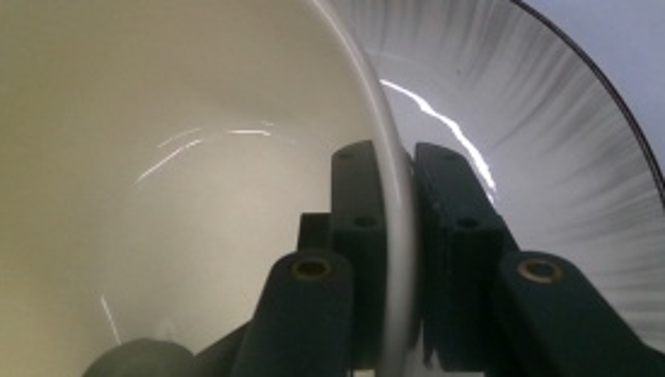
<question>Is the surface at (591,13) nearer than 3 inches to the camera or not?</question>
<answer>no</answer>
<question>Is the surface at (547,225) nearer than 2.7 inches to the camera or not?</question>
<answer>no</answer>
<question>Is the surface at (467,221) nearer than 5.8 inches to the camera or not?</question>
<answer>yes</answer>
